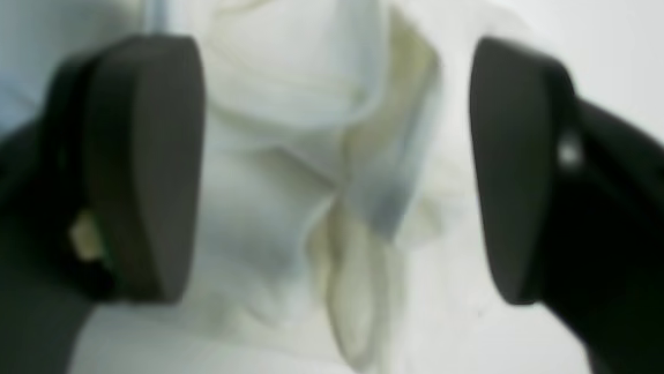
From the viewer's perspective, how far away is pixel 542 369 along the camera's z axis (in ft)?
0.729

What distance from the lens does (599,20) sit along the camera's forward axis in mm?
186

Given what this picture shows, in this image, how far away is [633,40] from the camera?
189mm

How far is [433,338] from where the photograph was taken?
8.15 inches

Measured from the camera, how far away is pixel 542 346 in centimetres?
21.9

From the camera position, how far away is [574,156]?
0.081 meters

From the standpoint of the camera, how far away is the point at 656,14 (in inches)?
7.40

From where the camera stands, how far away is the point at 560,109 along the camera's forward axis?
81 mm

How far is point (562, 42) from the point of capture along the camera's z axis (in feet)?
0.609
